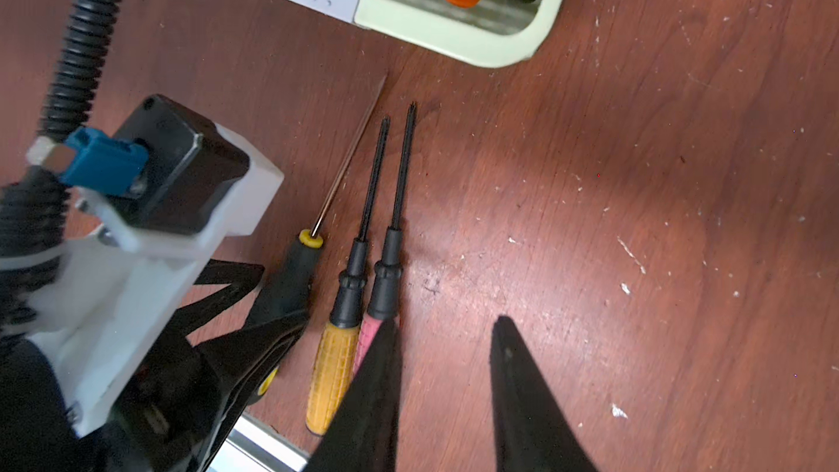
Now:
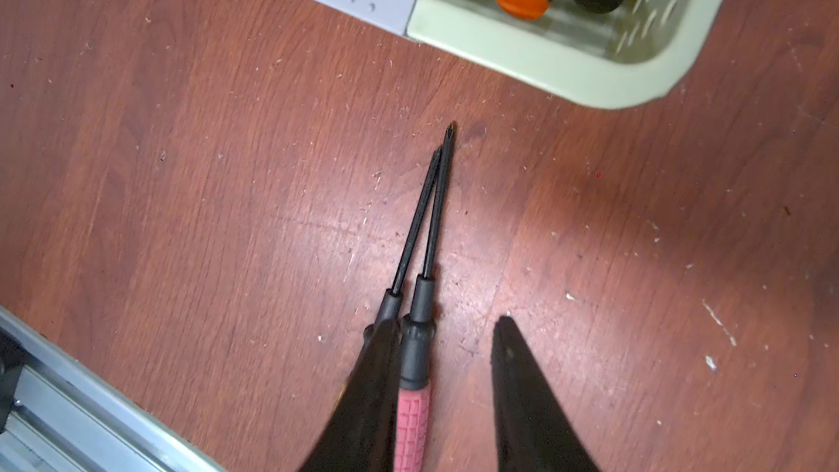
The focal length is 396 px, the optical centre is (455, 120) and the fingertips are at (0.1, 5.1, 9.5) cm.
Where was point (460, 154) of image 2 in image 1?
[420, 126]
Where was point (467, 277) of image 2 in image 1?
[428, 228]
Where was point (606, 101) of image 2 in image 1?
[501, 61]
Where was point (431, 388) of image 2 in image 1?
[400, 322]
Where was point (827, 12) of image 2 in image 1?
out of view
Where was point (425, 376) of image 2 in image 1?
[395, 309]
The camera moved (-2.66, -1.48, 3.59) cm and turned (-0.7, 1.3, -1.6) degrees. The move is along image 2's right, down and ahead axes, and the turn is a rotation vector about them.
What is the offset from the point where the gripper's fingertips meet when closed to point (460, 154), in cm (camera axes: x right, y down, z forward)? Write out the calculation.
Same point in image 1: (420, 126)
Lens distortion: small
Corrected for the turn = (420, 126) rotated by (0.7, -1.3, 1.6) degrees = (411, 120)
Parallax in x = 411 - 460 = -49 px
Pixels from centre = 411 - 455 = -44 px
Depth = (focal length * move right - pixels from centre * move ahead) / parallax = (396 * (-2.66) - (-44) * 3.59) / (-49) = (-1053.36 - (-157.96)) / (-49) = -895.4 / (-49) = 18.3 cm
Right of the camera = (x - centre x) * depth / focal length = (460 - 455) * 18.3 / 396 = 0.2 cm
Down from the camera = (y - centre y) * depth / focal length = (154 - 120) * 18.3 / 396 = 1.6 cm
Offset = (right, down, depth) - fingertips = (0.2, 1.6, 18.3) - (0.1, 5.1, 9.5) = (0.1, -3.5, 8.8) cm
Between the fingers? no
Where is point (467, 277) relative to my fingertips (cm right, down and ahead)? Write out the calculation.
Same point in image 1: (428, 228)
Lens distortion: small
Corrected for the turn = (428, 228) rotated by (0.7, -1.3, 1.6) degrees = (416, 222)
Parallax in y = 222 - 277 = -55 px
Pixels from centre = 222 - 120 = 102 px
Depth = (focal length * move down - pixels from centre * move ahead) / parallax = (396 * (-1.48) - 102 * 3.59) / (-55) = (-586.08 - 366.18) / (-55) = -952.26 / (-55) = 17.3 cm
Right of the camera: about 0.6 cm
Down from the camera: about 6.4 cm
Offset = (right, down, depth) - fingertips = (0.6, 6.4, 17.3) - (0.1, 5.1, 9.5) = (0.5, 1.3, 7.8) cm
Between the fingers? no
